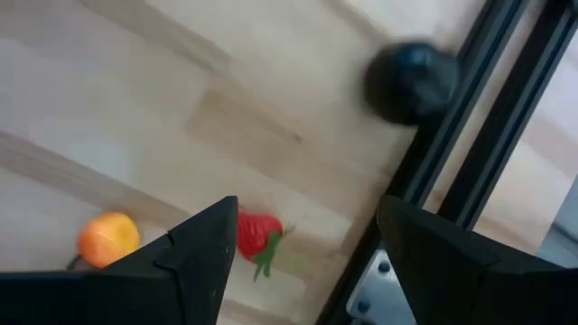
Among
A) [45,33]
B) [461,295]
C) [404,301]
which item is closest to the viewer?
[461,295]

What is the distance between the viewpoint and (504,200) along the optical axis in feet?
0.841

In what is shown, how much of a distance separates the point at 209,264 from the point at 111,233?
0.114 m

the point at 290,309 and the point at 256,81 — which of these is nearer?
the point at 256,81

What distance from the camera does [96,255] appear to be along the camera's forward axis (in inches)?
6.13

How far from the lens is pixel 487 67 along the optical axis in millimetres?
220

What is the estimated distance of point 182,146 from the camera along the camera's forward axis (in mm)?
185

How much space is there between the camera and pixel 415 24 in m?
0.218

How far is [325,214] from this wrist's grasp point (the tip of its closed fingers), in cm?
11.1

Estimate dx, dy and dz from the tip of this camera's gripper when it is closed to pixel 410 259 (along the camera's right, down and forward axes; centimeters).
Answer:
(2.6, 1.1, -2.3)

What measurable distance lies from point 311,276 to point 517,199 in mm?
201

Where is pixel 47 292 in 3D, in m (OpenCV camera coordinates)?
(-0.028, 0.015, 0.033)

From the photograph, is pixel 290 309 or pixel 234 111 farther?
pixel 290 309

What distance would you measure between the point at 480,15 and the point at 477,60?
44mm

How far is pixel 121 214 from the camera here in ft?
0.561

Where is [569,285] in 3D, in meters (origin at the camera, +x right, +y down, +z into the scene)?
(0.043, 0.019, 0.044)

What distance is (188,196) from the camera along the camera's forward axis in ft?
0.621

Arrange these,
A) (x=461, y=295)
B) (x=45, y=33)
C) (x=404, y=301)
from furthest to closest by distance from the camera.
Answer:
(x=404, y=301)
(x=45, y=33)
(x=461, y=295)

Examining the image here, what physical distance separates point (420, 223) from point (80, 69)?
18.9 centimetres

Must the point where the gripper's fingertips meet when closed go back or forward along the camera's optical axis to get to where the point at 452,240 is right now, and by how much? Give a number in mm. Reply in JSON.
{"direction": "back", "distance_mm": 38}

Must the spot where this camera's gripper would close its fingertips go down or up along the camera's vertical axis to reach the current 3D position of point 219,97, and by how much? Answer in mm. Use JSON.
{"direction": "up", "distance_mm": 59}

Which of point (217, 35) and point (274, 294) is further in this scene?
point (274, 294)

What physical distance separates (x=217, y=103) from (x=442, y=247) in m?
0.154

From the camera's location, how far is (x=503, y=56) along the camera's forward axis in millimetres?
238

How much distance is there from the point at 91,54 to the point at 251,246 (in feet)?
0.474

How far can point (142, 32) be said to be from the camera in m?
0.171

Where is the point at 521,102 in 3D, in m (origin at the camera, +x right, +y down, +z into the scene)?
(0.189, -0.047, 0.234)
